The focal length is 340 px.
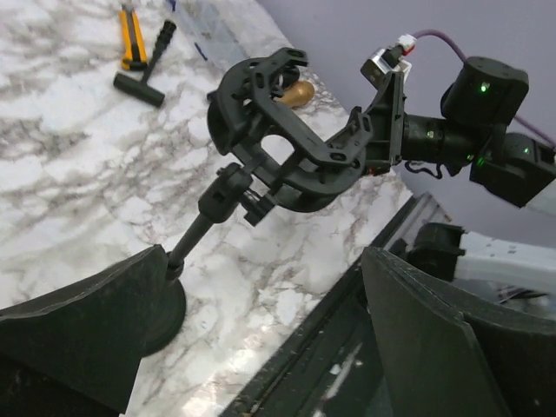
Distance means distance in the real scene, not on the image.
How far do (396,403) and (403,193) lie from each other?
729 mm

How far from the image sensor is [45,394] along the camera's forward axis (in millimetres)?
70

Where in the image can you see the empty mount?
(287,139)

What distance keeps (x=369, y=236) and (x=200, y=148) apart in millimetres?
351

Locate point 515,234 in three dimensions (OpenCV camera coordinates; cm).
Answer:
(52.6, 4.8, 75.2)

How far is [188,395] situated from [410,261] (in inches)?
14.51

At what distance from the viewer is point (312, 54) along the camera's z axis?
0.832 m

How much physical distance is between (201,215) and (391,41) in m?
0.685

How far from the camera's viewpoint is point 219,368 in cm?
40.1

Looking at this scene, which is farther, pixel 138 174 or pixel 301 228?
pixel 301 228

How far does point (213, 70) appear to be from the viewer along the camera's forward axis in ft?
2.066

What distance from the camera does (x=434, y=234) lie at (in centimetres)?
52.6

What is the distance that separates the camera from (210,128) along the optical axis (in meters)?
0.212

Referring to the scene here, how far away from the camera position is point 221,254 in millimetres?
471

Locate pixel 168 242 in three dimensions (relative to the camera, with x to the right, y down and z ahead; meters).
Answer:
(-0.144, 0.039, 0.437)

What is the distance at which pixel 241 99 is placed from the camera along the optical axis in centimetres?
19.7

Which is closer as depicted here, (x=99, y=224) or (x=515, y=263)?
(x=99, y=224)

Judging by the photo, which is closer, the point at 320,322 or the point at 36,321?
the point at 36,321
